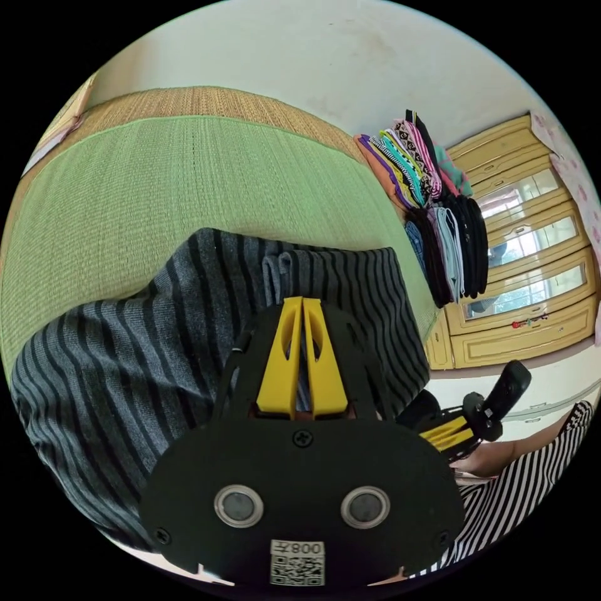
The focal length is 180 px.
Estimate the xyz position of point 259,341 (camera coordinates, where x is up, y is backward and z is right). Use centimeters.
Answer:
(-1.8, -8.8, -2.3)

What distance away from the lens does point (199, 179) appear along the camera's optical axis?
0.19 m

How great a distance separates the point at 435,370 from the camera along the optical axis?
165.7 centimetres

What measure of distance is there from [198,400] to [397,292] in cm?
34.5

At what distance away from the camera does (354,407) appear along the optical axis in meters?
0.06

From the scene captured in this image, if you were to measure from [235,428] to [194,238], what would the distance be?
0.539 ft

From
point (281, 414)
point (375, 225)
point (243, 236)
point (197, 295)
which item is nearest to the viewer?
point (281, 414)

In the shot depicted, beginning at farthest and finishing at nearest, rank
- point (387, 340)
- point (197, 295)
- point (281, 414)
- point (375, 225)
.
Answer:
point (375, 225) > point (387, 340) > point (197, 295) > point (281, 414)

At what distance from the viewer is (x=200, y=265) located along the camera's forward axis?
0.14 metres

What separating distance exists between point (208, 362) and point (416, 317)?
21.70 inches

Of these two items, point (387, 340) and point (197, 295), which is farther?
point (387, 340)

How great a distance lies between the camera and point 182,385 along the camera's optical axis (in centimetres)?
12.4

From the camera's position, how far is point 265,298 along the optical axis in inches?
7.17

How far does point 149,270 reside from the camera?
147mm

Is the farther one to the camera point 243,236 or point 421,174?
point 421,174

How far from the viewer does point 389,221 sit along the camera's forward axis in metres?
0.54

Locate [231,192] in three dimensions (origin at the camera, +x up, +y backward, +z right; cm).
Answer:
(17.5, -22.2, -11.2)

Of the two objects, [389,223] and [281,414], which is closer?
[281,414]

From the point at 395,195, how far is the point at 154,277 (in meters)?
0.85

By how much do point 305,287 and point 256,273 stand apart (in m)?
0.05

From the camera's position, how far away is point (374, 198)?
51.9cm

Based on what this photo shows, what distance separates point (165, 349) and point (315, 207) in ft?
1.13

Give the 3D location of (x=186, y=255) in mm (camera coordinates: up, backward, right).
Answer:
(46, -133, -105)
